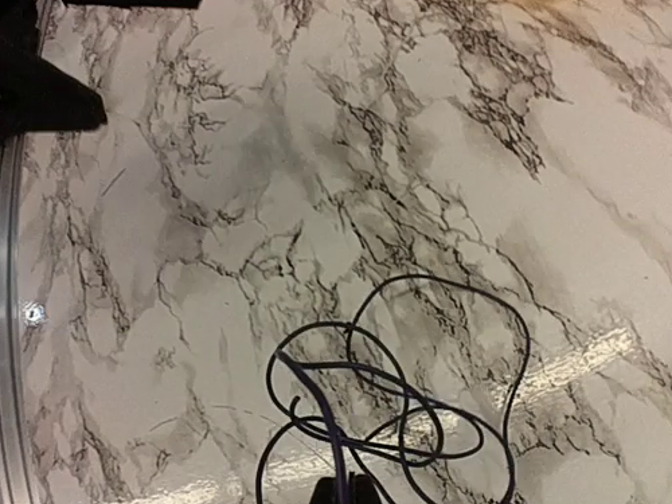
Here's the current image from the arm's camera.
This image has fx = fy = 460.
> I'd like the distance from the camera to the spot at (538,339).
20.4 centimetres.
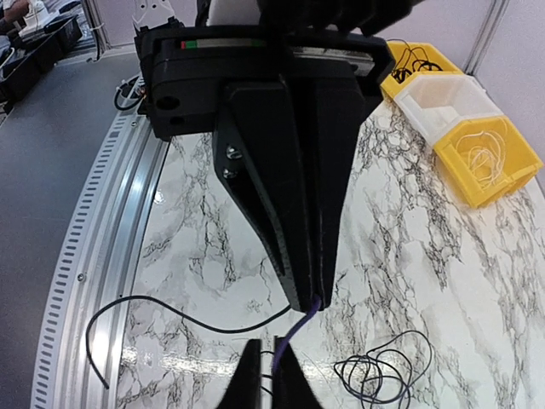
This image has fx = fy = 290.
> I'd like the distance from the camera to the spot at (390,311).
30.4 centimetres.
